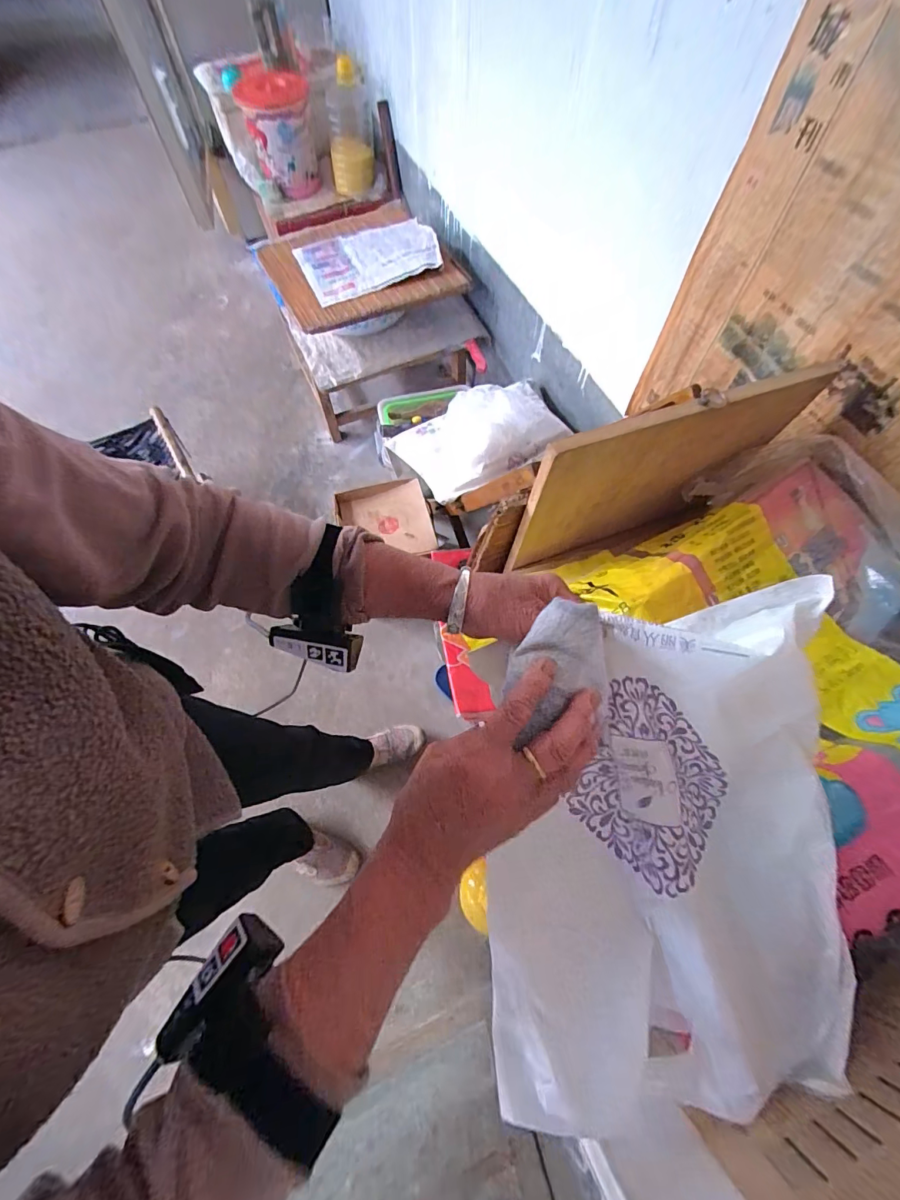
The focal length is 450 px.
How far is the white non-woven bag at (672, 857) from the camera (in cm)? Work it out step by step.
Edge pixels: (735, 598), (735, 1123)
Physical span ≈ 35.5 cm
Span in pixels = 1123 − 598 = 525 px
Distance = focal length × physical span ÷ span in pixels = 450 × 35.5 ÷ 525 = 30.4 cm
